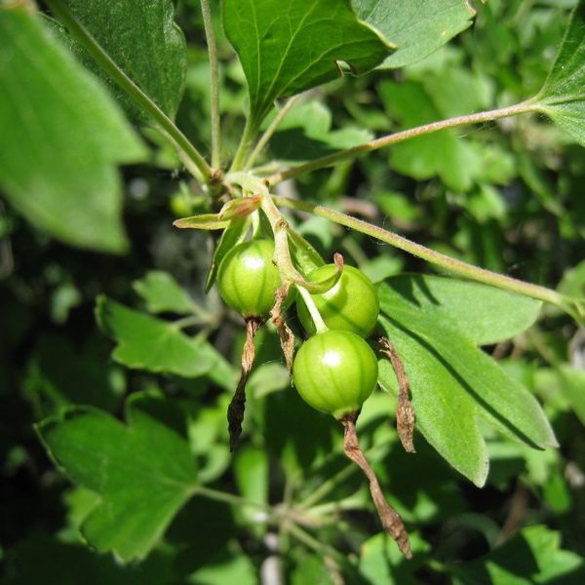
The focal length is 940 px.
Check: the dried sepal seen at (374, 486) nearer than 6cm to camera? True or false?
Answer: False
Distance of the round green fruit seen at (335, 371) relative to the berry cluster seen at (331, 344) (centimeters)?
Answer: Around 0.3cm, point to point.
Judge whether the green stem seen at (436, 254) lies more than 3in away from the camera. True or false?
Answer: True
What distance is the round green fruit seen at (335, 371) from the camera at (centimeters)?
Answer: Approximately 8.5cm.
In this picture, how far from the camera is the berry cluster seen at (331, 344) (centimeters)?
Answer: I'd say 8.6cm.
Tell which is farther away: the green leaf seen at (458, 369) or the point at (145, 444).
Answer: The farther one is the point at (145, 444).
